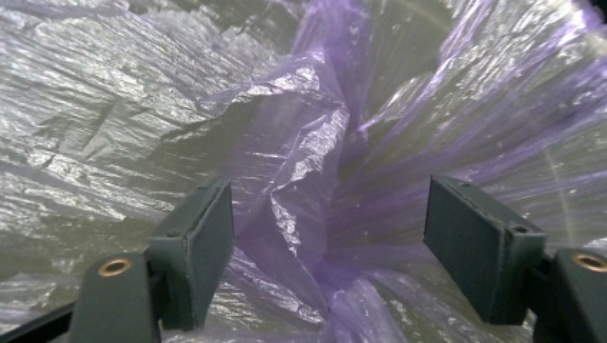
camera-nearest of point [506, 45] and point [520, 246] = point [520, 246]
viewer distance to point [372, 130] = 13.3 centimetres
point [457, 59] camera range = 11.4 centimetres
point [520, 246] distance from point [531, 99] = 7.5 centimetres
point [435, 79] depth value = 11.8 centimetres
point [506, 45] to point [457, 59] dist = 1.6 centimetres
